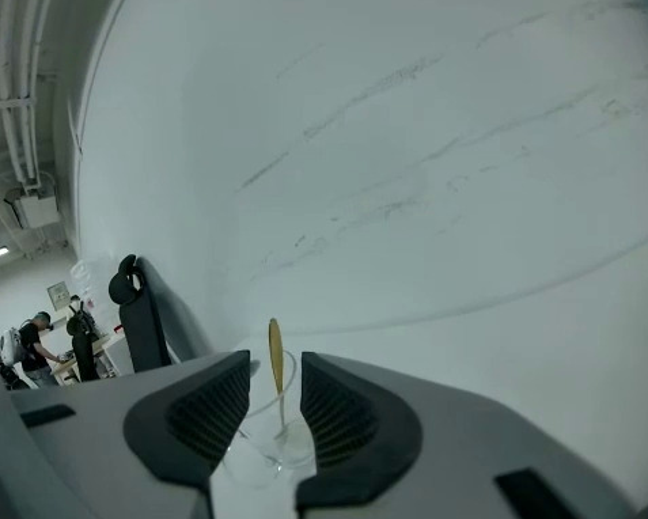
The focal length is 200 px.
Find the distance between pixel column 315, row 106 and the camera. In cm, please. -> Approx. 24.6 centimeters.
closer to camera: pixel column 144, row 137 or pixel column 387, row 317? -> Pixel column 387, row 317.
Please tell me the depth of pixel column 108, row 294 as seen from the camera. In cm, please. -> Approx. 76.3 centimeters.
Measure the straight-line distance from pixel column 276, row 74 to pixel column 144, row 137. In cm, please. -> Approx. 47.6 centimeters.
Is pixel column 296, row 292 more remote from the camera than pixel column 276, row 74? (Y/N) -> Y.
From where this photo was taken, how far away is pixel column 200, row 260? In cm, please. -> Approx. 46.4 centimeters.
